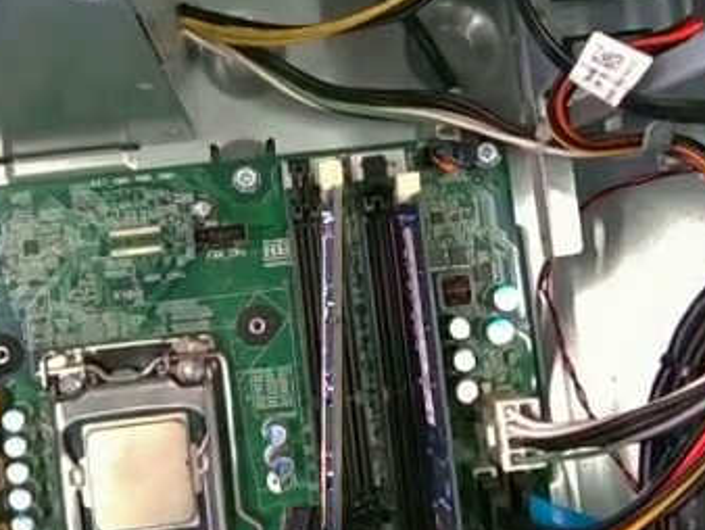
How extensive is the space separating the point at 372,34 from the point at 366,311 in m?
0.088

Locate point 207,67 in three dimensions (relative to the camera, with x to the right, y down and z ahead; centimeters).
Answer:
(-4.6, -6.2, 25.4)

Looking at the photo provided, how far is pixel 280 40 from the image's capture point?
8.68 inches

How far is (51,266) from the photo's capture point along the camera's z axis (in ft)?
0.780

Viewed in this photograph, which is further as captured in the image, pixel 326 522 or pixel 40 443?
pixel 40 443

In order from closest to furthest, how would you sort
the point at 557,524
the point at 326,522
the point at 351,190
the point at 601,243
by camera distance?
1. the point at 326,522
2. the point at 557,524
3. the point at 351,190
4. the point at 601,243

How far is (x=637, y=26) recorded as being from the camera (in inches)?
10.37

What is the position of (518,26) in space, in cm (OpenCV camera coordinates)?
(5.2, -7.5, 26.1)

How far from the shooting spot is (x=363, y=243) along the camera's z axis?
0.239m

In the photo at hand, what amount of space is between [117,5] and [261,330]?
0.136 metres

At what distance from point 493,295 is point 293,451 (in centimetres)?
7.4

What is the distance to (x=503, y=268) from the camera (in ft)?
0.826

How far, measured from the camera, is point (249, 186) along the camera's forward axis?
0.244m

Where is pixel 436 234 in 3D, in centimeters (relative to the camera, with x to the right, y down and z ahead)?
(2.5, -0.9, 25.0)

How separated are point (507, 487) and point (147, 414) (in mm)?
103

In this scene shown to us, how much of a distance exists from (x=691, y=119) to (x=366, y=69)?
103 millimetres

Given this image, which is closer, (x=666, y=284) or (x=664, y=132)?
(x=664, y=132)

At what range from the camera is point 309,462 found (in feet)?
0.804

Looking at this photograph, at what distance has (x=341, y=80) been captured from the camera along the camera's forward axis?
258mm

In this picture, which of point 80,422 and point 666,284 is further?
point 666,284

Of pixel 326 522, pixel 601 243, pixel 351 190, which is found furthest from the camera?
pixel 601 243

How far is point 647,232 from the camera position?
274 millimetres

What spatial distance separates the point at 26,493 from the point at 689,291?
0.213 meters
